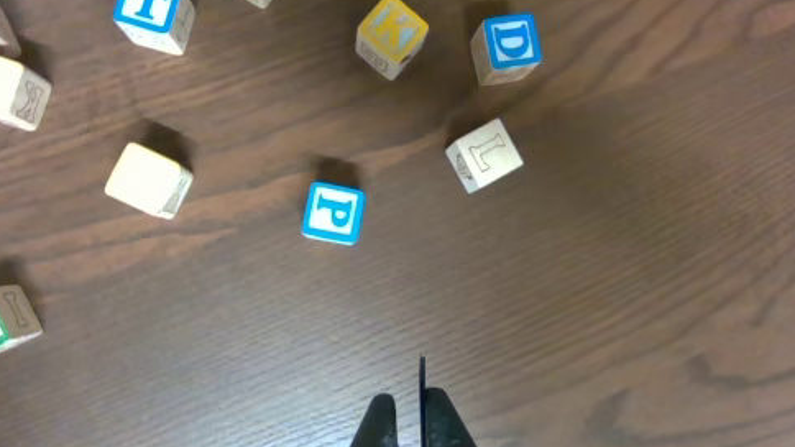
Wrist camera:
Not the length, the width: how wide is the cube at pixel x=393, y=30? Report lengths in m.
I'd estimate 0.034 meters.
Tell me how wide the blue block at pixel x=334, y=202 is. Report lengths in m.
Just about 0.030 meters.
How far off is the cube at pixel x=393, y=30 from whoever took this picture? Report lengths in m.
0.303 meters, roughly.
